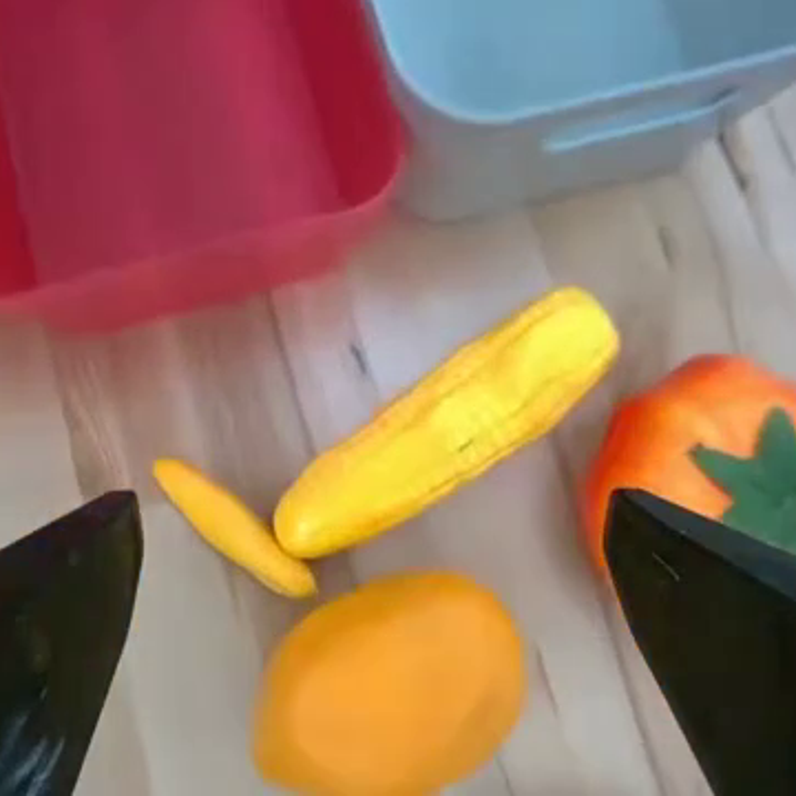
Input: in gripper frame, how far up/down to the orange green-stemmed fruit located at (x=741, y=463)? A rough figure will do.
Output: Down 1 inch.
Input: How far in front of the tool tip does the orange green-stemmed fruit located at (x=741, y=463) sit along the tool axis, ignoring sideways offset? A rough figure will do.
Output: 3 inches.
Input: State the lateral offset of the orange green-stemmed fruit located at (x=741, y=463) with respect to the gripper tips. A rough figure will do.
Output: Right 4 inches.
